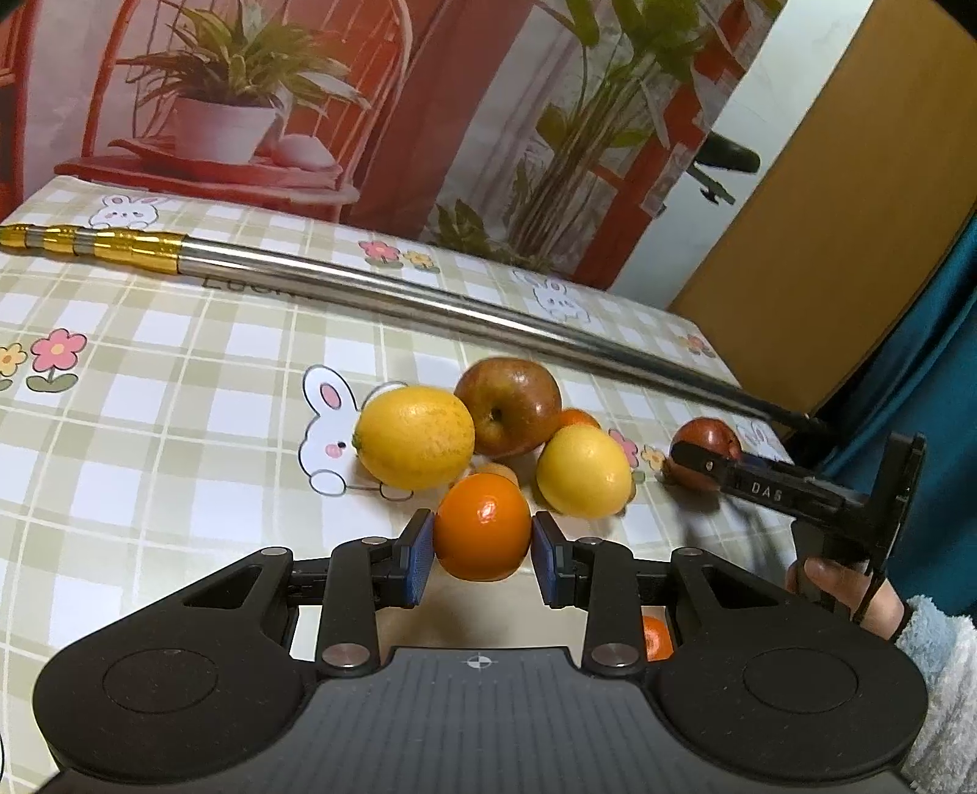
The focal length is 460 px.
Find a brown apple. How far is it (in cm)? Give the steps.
Pixel: (513, 404)
Edge pixels: (494, 357), (528, 450)
Size in pixels = √((528 − 494)² + (450 − 357)²) = 99 px
Actual size ≈ 5.7 cm
Depth = focal length × actual size / size in pixels = 460 × 5.7 / 99 = 26.5 cm
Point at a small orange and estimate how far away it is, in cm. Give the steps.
Pixel: (483, 517)
Edge pixels: (481, 473), (481, 581)
Size in pixels = 581 − 473 = 108 px
Actual size ≈ 3.4 cm
Depth = focal length × actual size / size in pixels = 460 × 3.4 / 108 = 14.5 cm
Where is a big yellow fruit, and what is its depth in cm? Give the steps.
Pixel: (415, 433)
Edge pixels: (352, 438), (474, 438)
Size in pixels = 474 − 352 = 122 px
Actual size ≈ 6.1 cm
Depth = focal length × actual size / size in pixels = 460 × 6.1 / 122 = 23.0 cm
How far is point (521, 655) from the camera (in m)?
0.062
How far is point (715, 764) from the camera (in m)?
0.035
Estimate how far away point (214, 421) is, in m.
0.218
